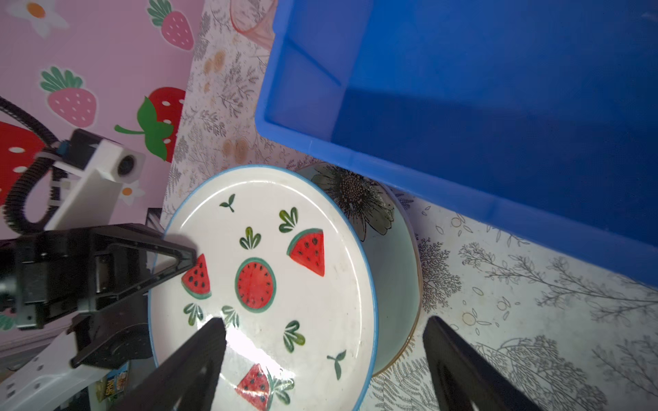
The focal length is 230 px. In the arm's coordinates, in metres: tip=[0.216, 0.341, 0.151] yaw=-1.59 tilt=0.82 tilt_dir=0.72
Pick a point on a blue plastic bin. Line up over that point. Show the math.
Blue plastic bin: at (490, 106)
Going straight down, the gripper lands at: (377, 297)
Offset right in the picture ≈ 0.065 m
Offset up in the picture ≈ 0.126 m
Picture right, in the arm's axes = (cos(yaw), sin(yaw)) = (cos(-1.59), sin(-1.59)) = (-0.019, -1.000)
Picture up, in the arm's axes = (-sin(yaw), cos(yaw)) = (1.000, -0.019)
Move = offset right * picture right + offset up * picture up = 0.065 * (-0.019, -1.000) + 0.126 * (1.000, -0.019) = (0.125, -0.067) m
Goal = tip + move = (0.216, 0.341) + (0.125, -0.067) = (0.341, 0.274) m
Length of the move = sqrt(0.125^2 + (-0.067)^2) = 0.142 m
Lined up before the move (within 0.02 m)? 0.142 >= 0.02, so no
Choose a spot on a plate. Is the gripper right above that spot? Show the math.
Plate: at (279, 276)
Going straight down, the gripper lands at: (377, 297)
Offset right in the picture ≈ -0.080 m
Offset up in the picture ≈ 0.003 m
Picture right, in the arm's axes = (cos(yaw), sin(yaw)) = (cos(-1.59), sin(-1.59)) = (-0.019, -1.000)
Picture up, in the arm's axes = (-sin(yaw), cos(yaw)) = (1.000, -0.019)
Move = offset right * picture right + offset up * picture up = -0.080 * (-0.019, -1.000) + 0.003 * (1.000, -0.019) = (0.005, 0.080) m
Goal = tip + move = (0.216, 0.341) + (0.005, 0.080) = (0.221, 0.421) m
Length of the move = sqrt(0.005^2 + 0.080^2) = 0.080 m
Lined up (within 0.02 m)? 0.080 >= 0.02, so no
